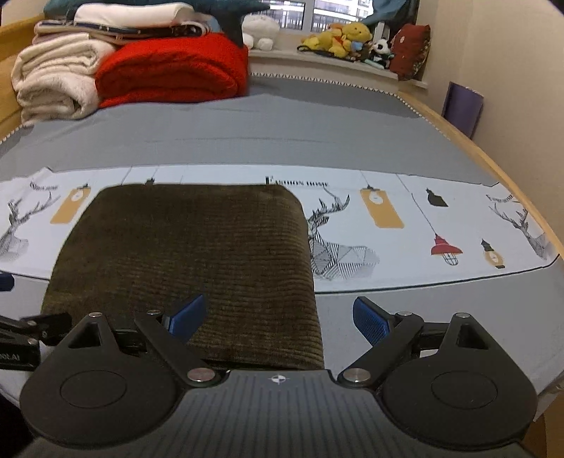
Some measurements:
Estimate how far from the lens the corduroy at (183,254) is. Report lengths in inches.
Relative to the camera, the corduroy at (183,254) sits at a depth of 11.3 inches.

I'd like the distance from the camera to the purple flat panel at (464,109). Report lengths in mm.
In this image, the depth of the purple flat panel at (464,109) is roughly 1017 millimeters.

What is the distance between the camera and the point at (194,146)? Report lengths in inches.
From the lens, the point at (194,146) is about 23.2 inches away.

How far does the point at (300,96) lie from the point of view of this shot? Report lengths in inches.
The z-distance from the camera to the point at (300,96) is 37.9 inches.

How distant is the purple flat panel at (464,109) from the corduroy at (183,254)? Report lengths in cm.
The distance of the corduroy at (183,254) from the purple flat panel at (464,109) is about 148.6 centimeters.

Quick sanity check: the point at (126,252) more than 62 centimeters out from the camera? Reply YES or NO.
NO

